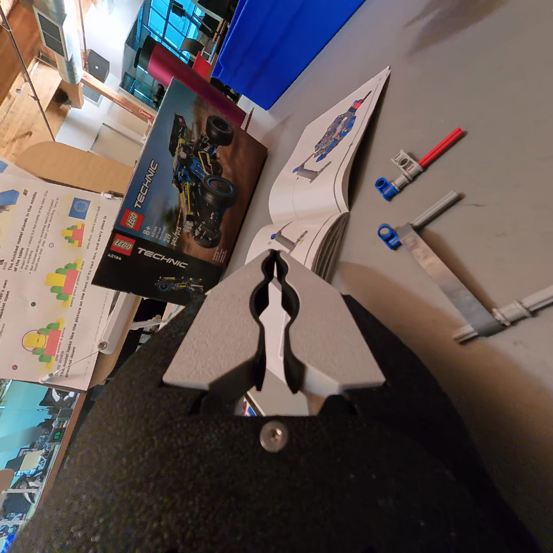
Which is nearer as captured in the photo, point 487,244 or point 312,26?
point 487,244

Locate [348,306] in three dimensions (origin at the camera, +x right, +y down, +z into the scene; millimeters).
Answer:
(28, 12, 91)

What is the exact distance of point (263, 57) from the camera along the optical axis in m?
0.332

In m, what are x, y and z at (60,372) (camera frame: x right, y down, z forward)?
(-0.300, 0.133, 0.322)

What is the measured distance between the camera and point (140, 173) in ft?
0.870

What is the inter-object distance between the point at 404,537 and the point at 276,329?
163 millimetres

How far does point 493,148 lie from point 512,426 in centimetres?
12.1

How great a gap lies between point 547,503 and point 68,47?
6122mm

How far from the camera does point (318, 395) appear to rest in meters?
0.070

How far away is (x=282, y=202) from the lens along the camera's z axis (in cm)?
23.5

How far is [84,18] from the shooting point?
4560 mm

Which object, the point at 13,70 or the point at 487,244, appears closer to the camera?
the point at 487,244

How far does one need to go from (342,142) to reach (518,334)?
17.6cm

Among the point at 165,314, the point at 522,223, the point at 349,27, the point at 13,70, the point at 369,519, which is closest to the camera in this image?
the point at 369,519

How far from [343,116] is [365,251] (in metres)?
0.148

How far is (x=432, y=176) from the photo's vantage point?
133mm

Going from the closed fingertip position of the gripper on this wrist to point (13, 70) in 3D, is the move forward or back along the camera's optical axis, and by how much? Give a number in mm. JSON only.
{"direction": "forward", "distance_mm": 3434}

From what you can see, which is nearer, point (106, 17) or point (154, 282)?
point (154, 282)

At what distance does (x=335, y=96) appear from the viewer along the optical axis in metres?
0.248

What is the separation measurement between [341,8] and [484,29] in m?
0.211

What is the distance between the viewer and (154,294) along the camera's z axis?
294 millimetres

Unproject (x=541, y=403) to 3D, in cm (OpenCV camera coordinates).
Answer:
(8.8, 4.2, 7.7)

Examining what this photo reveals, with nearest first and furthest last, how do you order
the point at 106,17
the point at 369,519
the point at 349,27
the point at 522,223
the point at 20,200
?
1. the point at 369,519
2. the point at 522,223
3. the point at 349,27
4. the point at 20,200
5. the point at 106,17

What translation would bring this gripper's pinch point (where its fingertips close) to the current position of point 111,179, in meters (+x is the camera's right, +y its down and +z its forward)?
(-0.261, -0.138, 0.214)

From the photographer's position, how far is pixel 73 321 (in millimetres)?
331

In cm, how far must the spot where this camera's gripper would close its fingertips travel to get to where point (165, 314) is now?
45.9

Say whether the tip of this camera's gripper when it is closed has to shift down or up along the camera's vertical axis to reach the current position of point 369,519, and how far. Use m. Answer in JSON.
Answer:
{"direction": "down", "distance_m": 0.056}
